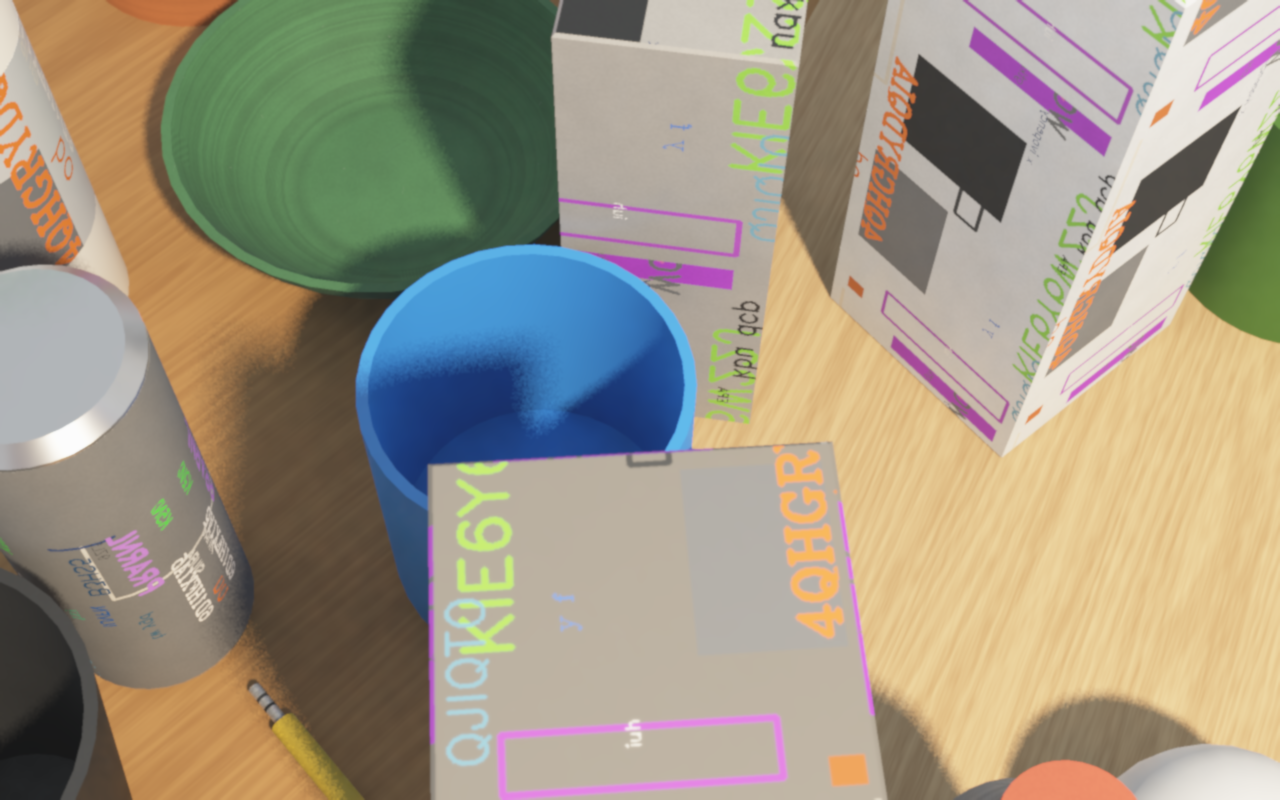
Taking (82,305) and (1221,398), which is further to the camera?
(1221,398)

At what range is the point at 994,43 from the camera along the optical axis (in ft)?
1.295

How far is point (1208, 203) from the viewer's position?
1.500 ft

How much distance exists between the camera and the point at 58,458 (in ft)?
1.153

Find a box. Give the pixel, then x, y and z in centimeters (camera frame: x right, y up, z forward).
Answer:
(681,162), at (1.0, 5.8, 40.5)

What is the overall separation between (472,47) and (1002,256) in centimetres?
21.2

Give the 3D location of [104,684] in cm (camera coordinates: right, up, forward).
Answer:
(-14.9, -7.9, 46.3)

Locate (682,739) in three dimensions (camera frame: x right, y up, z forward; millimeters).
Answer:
(6, -51, 252)

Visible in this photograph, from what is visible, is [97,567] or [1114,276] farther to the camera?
[1114,276]

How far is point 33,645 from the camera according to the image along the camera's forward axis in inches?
15.65

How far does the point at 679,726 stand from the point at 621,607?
0.85 inches

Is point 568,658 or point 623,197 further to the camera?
point 623,197

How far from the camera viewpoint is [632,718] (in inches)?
9.97

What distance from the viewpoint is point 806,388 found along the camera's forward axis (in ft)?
1.687

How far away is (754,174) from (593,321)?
7.4 cm

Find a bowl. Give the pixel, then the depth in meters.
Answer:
[366,136], 0.560 meters

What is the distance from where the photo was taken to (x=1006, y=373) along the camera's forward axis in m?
0.473

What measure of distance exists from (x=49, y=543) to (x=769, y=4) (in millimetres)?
205

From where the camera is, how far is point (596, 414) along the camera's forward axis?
50.0 centimetres
